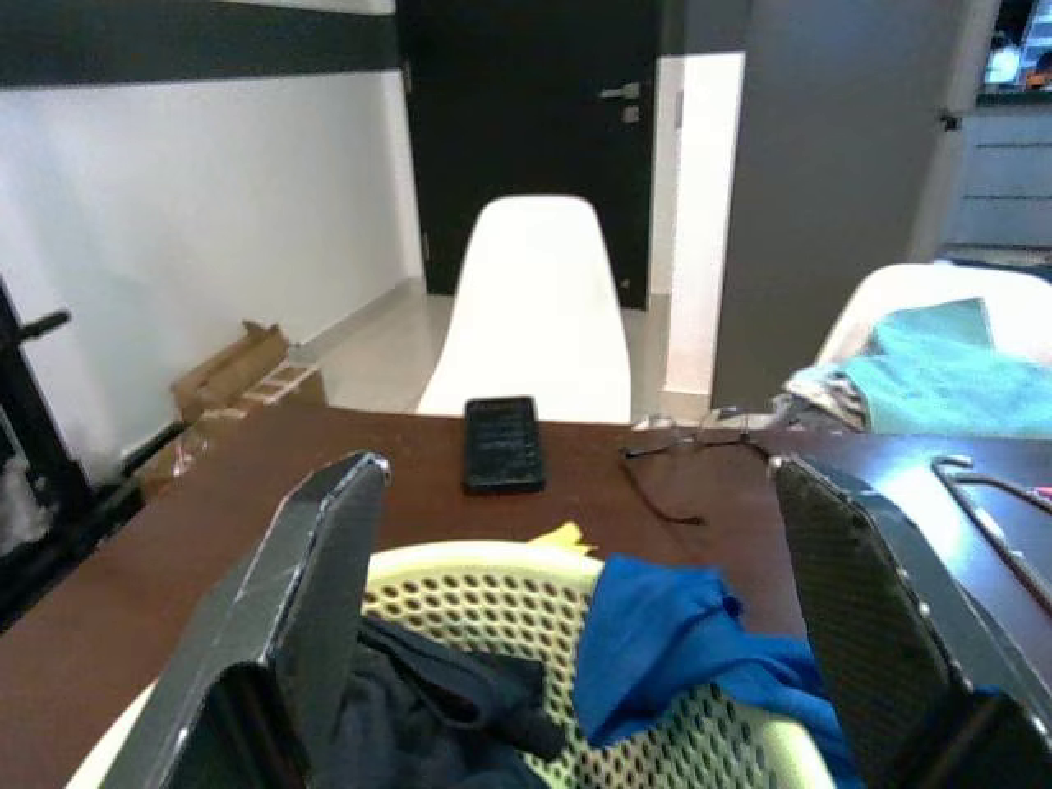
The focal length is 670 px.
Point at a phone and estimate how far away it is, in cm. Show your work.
Position in the image: (502, 441)
Endpoints: (464, 445), (541, 445)
Span in the image = 541 − 464 = 77 px
Physical span ≈ 7.4 cm
Distance = focal length × physical span ÷ span in the image = 670 × 7.4 ÷ 77 = 64.4 cm
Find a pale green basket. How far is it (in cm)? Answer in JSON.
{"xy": [495, 584], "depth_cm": 35.8}
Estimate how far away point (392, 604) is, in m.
0.366
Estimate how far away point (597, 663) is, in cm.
31.0
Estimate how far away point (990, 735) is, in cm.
6.4
